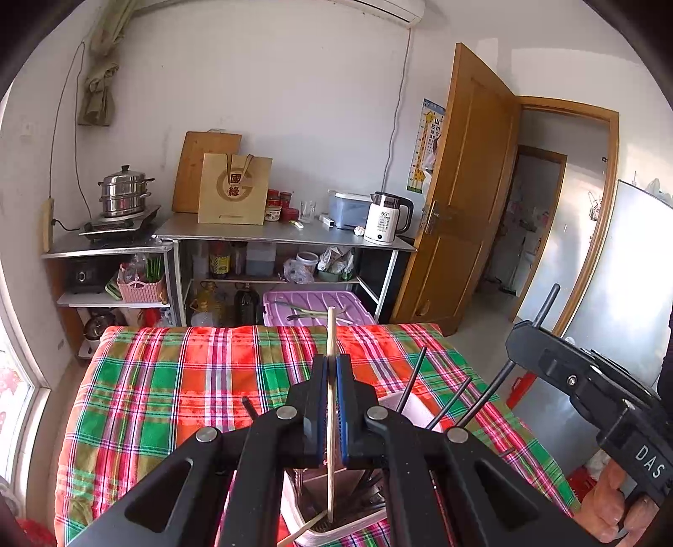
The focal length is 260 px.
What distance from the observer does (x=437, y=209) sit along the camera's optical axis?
120.7 cm

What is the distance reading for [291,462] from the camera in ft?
0.220

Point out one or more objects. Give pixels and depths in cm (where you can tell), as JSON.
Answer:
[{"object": "purple bin", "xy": [311, 305], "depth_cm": 134.7}, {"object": "steel shelf", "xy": [286, 236], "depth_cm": 106.9}, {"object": "steamer pot", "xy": [124, 192], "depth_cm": 77.3}, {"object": "pale wooden chopstick", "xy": [331, 337]}, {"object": "wooden door", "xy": [459, 189], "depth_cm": 121.2}, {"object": "red-green plaid cloth", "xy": [177, 387], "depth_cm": 33.0}]

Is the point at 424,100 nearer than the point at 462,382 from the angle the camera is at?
No

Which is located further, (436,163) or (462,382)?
(436,163)

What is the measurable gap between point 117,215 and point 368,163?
4.521ft

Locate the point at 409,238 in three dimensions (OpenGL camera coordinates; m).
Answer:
(0.424, 0.314, -1.386)

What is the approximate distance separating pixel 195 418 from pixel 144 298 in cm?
86.4

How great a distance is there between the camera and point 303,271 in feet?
4.699

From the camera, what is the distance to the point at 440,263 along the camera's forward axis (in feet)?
4.695

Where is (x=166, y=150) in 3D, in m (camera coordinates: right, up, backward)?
(-0.877, 0.756, -0.995)

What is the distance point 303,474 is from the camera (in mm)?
169

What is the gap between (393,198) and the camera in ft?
3.622

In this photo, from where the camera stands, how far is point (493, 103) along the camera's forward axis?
3.286 feet

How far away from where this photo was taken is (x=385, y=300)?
4.715 ft

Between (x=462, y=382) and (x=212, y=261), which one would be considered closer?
(x=462, y=382)

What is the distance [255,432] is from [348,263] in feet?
4.856

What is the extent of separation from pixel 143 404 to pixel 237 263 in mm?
1125
